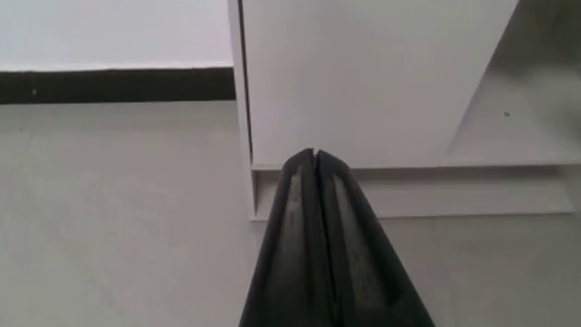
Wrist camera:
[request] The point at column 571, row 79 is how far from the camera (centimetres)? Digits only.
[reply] 67.0
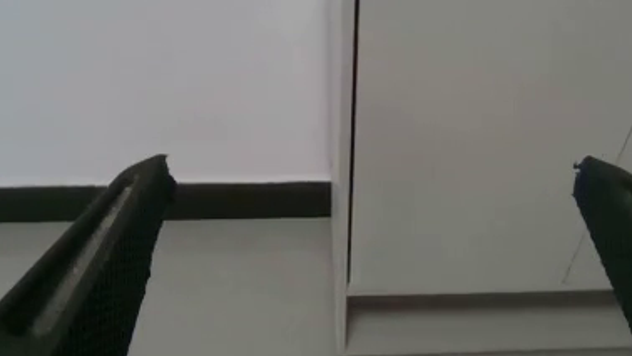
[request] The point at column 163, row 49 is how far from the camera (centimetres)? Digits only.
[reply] 69.9
